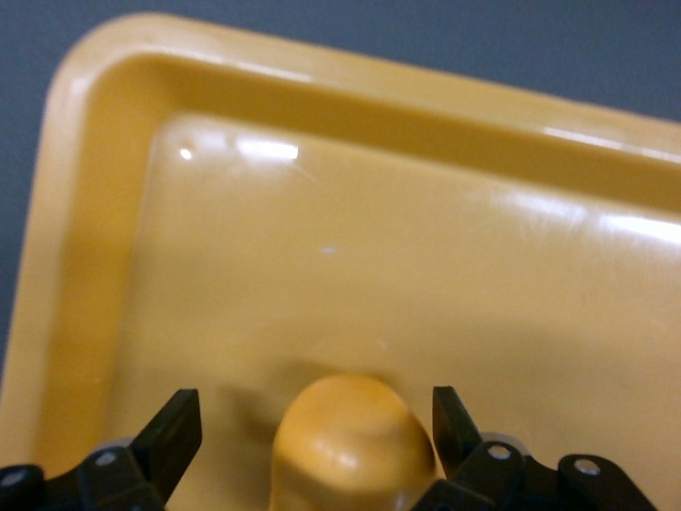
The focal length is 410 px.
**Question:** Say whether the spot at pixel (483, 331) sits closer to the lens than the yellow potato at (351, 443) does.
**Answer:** No

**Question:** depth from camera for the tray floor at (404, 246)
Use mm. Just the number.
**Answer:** 169

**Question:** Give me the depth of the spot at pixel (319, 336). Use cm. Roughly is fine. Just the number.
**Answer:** 17

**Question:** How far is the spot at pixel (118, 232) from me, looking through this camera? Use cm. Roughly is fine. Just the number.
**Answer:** 16

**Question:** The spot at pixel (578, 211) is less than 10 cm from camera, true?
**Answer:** No

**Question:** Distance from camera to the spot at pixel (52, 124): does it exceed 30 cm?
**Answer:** No

